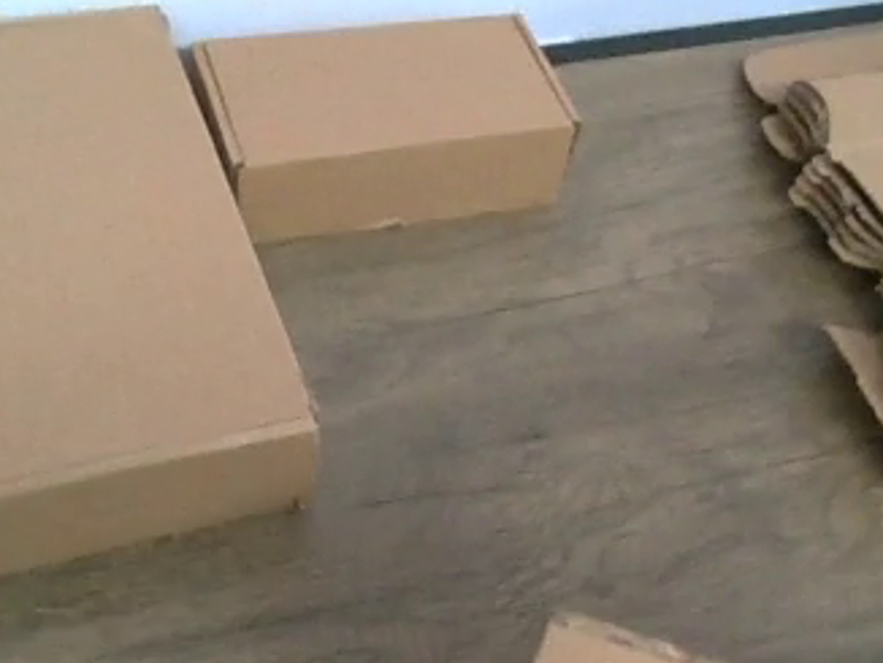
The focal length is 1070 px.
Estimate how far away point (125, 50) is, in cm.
51.0
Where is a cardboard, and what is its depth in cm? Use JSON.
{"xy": [58, 374], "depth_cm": 41.0}
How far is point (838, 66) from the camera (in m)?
0.663
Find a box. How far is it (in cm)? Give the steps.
Location: (383, 125)
Opposite edges: (377, 25), (402, 224)
Apparent span = sqrt((402 - 377)^2 + (224 - 25)^2) = 201 px
Actual span: about 10.7 cm
Distance from the camera = focal length * actual span / apparent span = 1070 * 10.7 / 201 = 57.0 cm
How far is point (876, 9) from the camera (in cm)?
75.7
